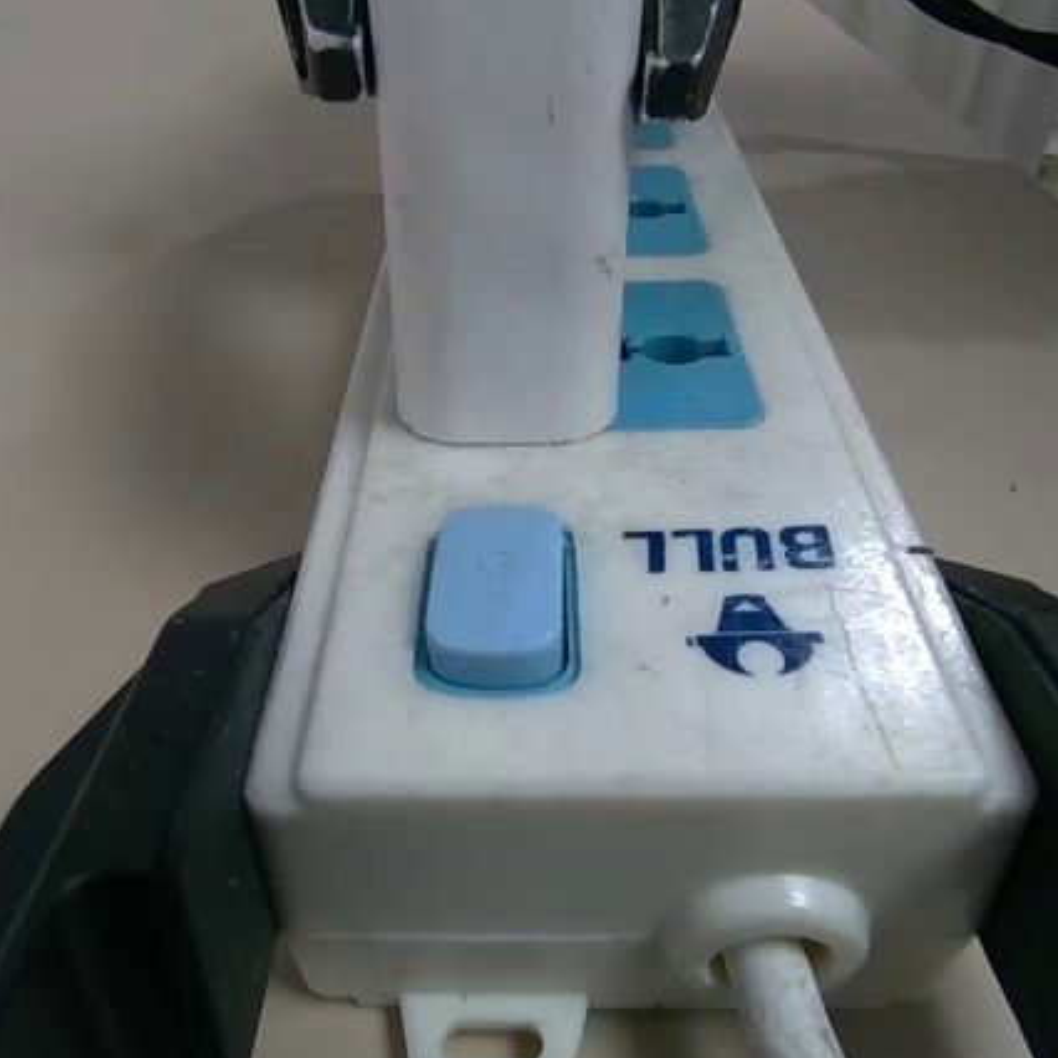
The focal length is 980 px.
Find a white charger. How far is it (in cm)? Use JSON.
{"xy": [502, 189], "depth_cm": 8.1}
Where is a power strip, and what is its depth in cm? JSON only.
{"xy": [637, 661], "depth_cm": 7.7}
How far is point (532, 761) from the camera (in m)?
0.070
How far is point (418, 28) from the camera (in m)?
0.074
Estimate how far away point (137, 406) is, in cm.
15.6
